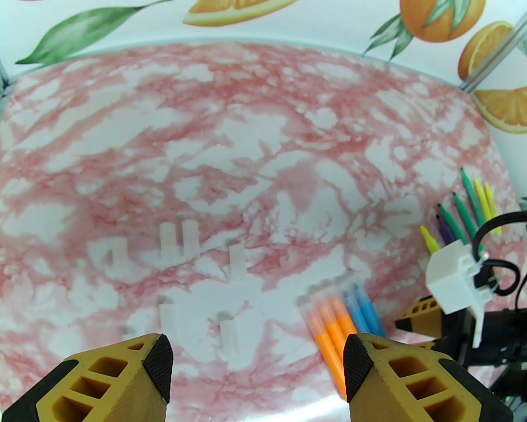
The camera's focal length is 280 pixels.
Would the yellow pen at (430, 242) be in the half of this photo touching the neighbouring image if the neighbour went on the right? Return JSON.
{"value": "yes"}

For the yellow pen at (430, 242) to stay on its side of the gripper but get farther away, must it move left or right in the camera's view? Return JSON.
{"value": "right"}

